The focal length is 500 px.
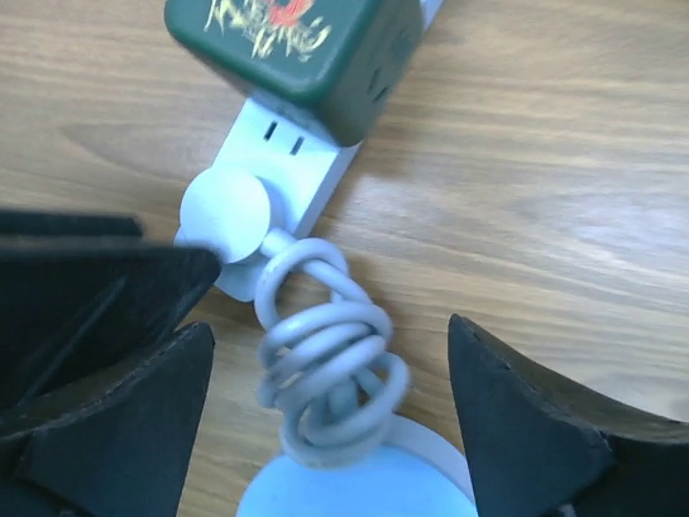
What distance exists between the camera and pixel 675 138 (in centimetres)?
19.3

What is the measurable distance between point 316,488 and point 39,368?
101mm

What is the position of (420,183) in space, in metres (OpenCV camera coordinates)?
(0.032, -0.032, 0.213)

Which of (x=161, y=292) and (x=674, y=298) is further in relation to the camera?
(x=674, y=298)

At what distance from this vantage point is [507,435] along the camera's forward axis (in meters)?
0.10

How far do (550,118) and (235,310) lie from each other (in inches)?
6.23

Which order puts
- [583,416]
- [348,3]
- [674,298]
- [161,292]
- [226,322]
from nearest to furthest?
[583,416]
[348,3]
[161,292]
[674,298]
[226,322]

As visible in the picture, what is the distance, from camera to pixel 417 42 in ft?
0.59

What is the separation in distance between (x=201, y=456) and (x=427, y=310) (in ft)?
0.42

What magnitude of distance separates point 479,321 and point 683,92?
0.12 meters

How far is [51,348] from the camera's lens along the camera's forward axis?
13.6 cm

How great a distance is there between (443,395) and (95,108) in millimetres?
214

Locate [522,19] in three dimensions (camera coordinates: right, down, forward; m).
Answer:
(0.073, -0.098, 0.205)

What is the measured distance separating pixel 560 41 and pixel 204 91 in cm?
15.6

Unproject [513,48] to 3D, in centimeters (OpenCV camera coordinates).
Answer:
(7.0, -8.6, 20.5)

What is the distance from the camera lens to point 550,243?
0.20 m

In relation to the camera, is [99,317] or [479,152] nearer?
[99,317]

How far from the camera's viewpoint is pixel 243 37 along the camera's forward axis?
13.9 cm

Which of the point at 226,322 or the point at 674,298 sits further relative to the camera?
the point at 226,322

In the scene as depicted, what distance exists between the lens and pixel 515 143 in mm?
205

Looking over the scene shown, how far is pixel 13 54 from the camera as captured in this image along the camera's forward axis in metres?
0.26

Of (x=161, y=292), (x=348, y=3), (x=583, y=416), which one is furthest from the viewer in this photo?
(x=161, y=292)

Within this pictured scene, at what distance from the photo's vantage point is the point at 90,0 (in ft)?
0.81
